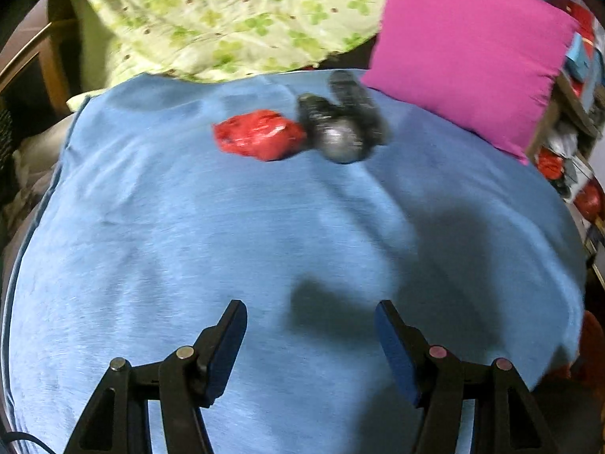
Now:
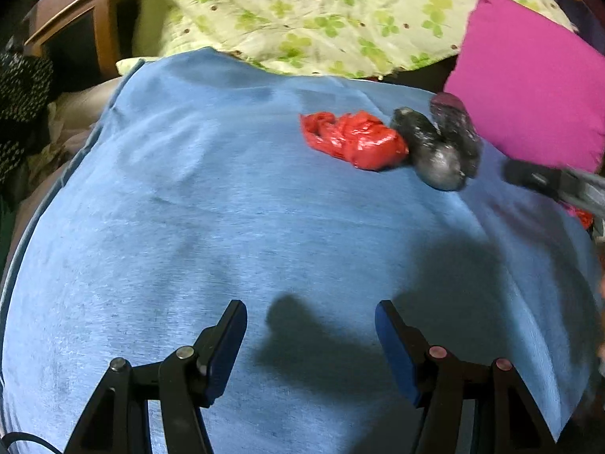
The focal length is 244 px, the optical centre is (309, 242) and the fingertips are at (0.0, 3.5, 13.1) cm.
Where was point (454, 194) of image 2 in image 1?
[357, 164]
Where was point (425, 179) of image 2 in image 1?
[327, 156]
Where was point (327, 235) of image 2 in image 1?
[229, 226]
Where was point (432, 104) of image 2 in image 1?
[333, 84]
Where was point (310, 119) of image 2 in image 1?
[222, 126]
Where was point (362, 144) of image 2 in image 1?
[258, 139]
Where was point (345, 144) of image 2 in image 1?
[248, 142]
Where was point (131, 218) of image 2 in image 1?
[88, 241]
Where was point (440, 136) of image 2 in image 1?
[337, 113]
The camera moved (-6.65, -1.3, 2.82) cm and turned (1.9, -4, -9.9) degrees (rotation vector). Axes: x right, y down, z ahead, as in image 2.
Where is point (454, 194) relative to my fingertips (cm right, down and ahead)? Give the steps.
In image 1: (357, 164)
Lens distortion: too large to triangulate
Depth: about 20.9 cm
Right of the camera: about 14.5 cm
Down from the camera: about -4.8 cm
Offset = (right, down, depth) - fingertips = (14.5, -4.8, 20.9) - (0.0, 3.5, 13.1) = (14.5, -8.3, 7.8) cm
Between the fingers? no
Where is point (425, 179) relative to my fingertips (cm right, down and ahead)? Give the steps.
In image 1: (327, 156)
Lens distortion: too large to triangulate
Depth: about 21.5 cm
Right of the camera: about 11.5 cm
Down from the camera: about -6.2 cm
Offset = (right, down, depth) - fingertips = (11.5, -6.2, 21.5) - (0.0, 3.5, 13.1) = (11.5, -9.7, 8.4) cm
Between the fingers? no
